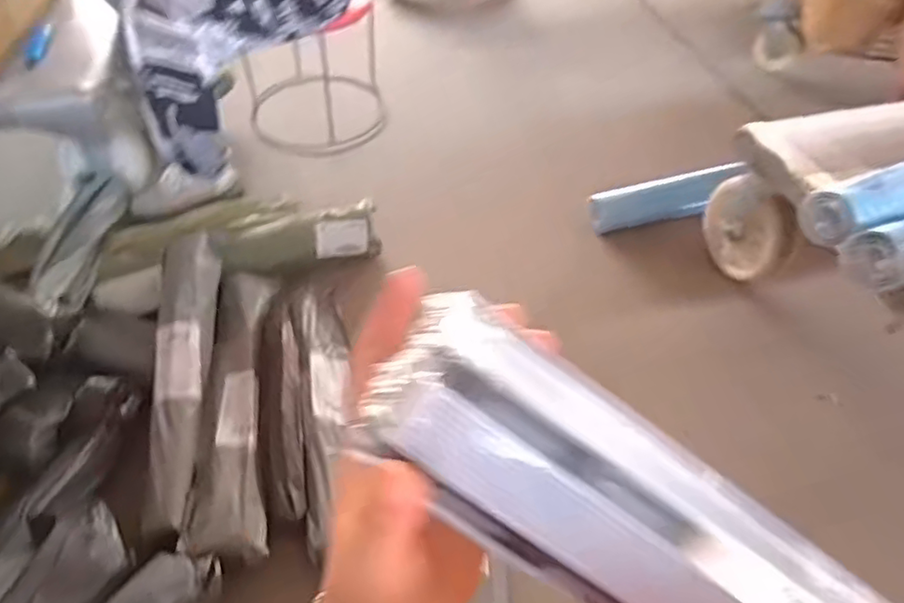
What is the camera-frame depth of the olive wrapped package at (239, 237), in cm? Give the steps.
Edges: (104, 250), (378, 237)
True size parallel to the image plane ≈ 54.1 cm
Size in the image = √((378 - 104)² + (250 - 237)²) = 274 px
Focal length ≈ 620 px
Distance = focal length × true size / size in the image = 620 × 54.1 / 274 = 122.4 cm
